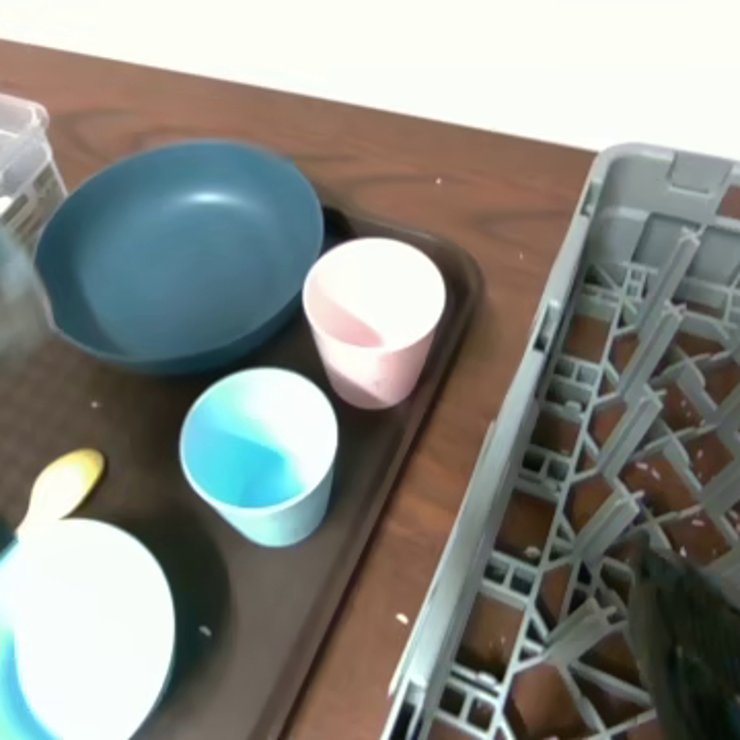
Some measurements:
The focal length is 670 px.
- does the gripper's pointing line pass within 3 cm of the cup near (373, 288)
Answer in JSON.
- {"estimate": false}
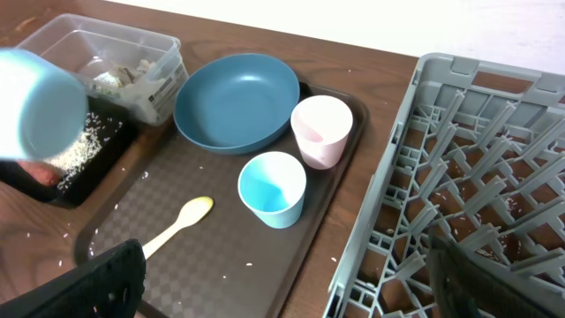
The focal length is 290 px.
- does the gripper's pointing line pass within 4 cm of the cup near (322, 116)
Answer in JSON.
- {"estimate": false}
